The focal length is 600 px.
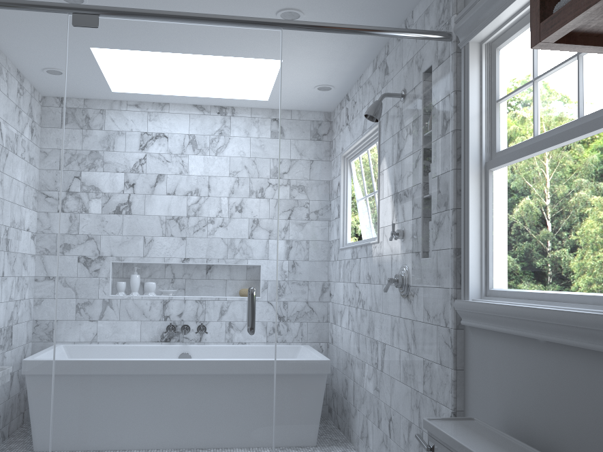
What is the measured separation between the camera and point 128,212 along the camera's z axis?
6620 millimetres

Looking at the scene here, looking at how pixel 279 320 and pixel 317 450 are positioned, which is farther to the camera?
pixel 279 320

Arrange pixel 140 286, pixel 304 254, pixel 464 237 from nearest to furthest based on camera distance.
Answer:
1. pixel 464 237
2. pixel 140 286
3. pixel 304 254

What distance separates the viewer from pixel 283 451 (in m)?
5.20

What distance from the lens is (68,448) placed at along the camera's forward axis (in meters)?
4.97

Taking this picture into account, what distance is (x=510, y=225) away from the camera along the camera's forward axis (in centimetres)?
1320

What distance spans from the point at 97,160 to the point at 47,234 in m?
1.03

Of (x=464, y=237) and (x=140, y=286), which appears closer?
(x=464, y=237)

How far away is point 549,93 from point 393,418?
1070 centimetres

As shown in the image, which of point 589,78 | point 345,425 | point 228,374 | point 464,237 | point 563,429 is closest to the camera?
point 563,429

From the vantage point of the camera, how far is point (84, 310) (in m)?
6.09

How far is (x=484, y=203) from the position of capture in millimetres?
2365

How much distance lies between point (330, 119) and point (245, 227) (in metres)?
1.96

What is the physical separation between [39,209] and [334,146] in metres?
3.52

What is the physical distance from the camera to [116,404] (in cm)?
507

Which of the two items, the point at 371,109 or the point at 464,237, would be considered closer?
the point at 464,237

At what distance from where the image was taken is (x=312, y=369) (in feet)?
18.3

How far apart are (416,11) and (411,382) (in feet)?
10.3

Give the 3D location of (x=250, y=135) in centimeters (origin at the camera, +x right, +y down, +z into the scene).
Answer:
(-62, -110, 738)

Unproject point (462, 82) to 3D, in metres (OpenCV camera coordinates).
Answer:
(0.65, -0.58, 2.46)

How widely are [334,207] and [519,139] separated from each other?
26.5ft

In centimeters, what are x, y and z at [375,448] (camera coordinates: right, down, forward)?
(64, 193, 522)

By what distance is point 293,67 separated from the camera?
7072mm
